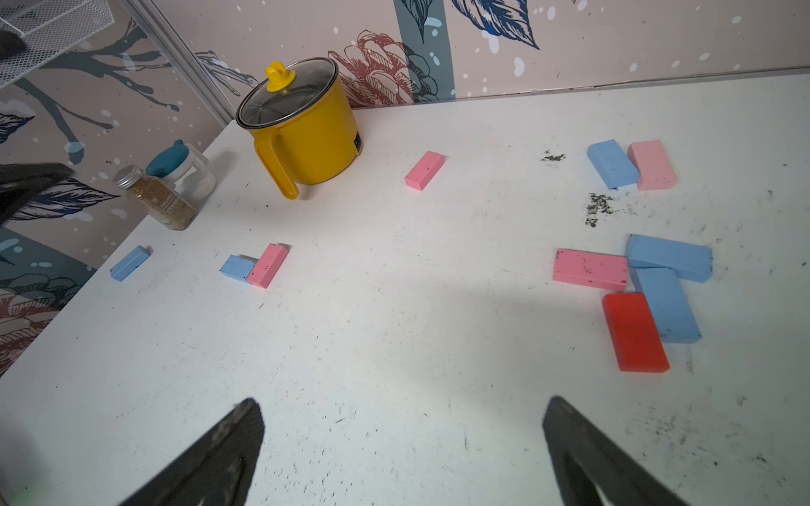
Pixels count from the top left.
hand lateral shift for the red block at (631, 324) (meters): 0.195 right
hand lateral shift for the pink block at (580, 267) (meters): 0.173 right
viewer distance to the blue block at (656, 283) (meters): 0.255
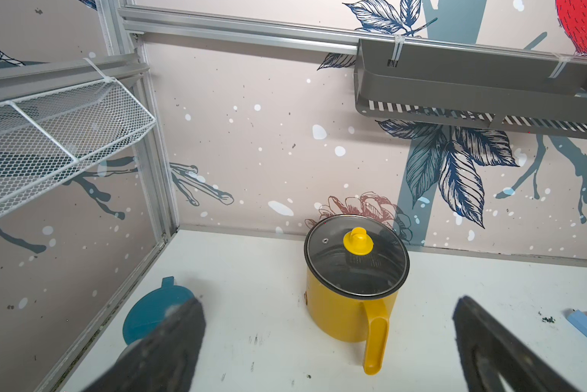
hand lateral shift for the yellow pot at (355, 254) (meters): 0.045 right
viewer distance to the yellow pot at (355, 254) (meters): 0.401
